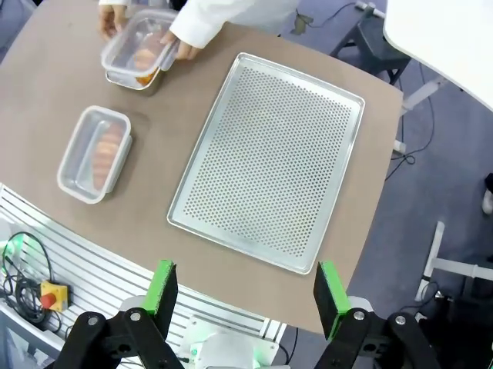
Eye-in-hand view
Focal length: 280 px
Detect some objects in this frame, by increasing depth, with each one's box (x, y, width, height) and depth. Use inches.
1. perforated metal tray: [168, 53, 196, 221], 22.1 in
2. white table: [0, 183, 287, 174], 26.4 in
3. dark gray stool: [330, 6, 81, 79], 43.1 in

